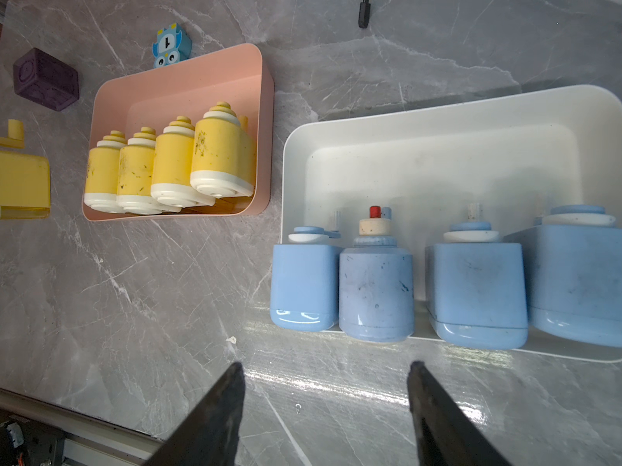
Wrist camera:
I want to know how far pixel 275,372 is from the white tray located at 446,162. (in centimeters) 27.3cm
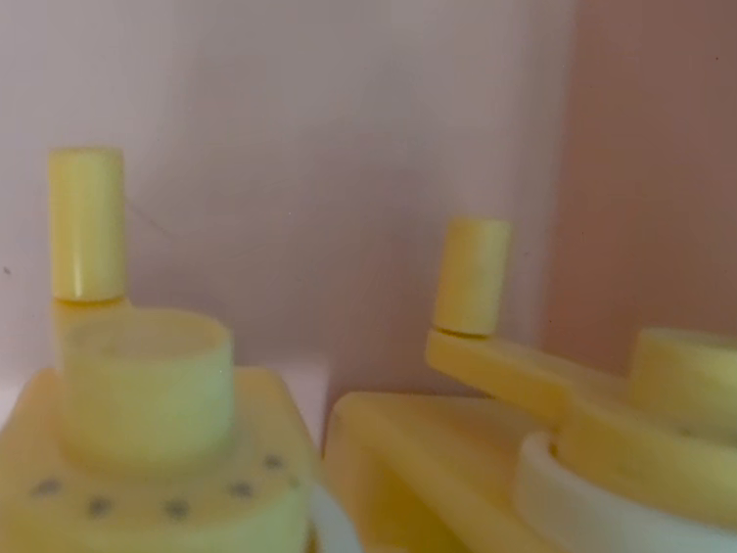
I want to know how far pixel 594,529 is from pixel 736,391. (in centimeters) 2.1cm
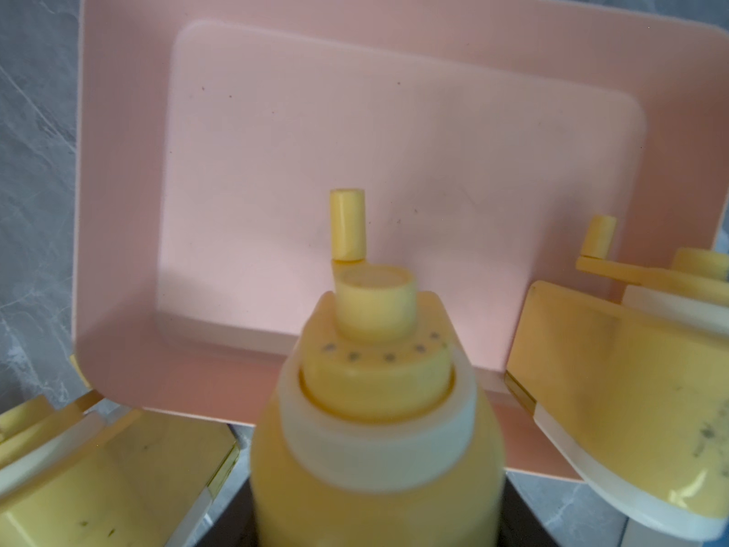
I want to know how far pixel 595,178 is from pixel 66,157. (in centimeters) 28.9cm
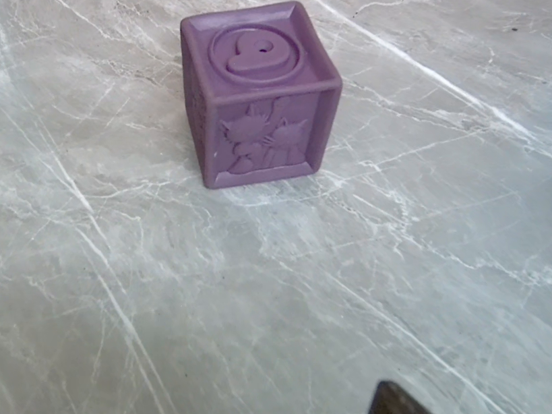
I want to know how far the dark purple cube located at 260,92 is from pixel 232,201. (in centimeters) 5.5cm
